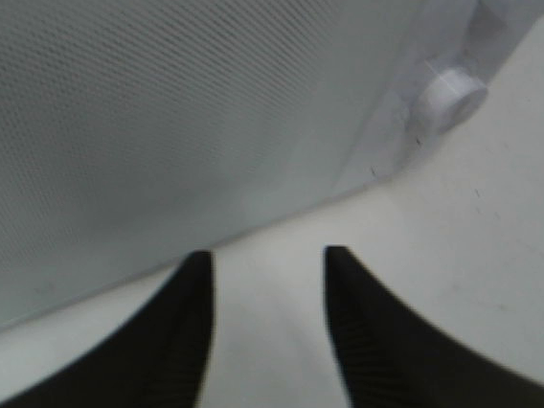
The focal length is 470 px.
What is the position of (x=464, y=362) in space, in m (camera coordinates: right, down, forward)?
(0.028, 0.023, 0.072)

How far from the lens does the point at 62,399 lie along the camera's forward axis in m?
0.065

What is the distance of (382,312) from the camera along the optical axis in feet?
0.289

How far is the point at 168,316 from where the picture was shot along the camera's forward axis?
0.290 feet

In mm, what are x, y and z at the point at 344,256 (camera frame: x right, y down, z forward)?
(17, 12, 113)

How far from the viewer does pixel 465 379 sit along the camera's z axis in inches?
2.64

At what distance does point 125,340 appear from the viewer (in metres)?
0.081

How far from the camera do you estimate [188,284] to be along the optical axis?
3.93 inches

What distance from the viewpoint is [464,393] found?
63 millimetres

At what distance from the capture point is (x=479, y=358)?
7.5cm

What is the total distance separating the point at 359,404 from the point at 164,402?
0.041 meters

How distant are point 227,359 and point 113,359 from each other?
152 millimetres

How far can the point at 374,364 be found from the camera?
0.083 m

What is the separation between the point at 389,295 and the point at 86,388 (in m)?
0.057

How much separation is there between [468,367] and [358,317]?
0.026 metres

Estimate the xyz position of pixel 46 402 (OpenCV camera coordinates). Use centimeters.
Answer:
(-2.9, 2.6, 6.4)
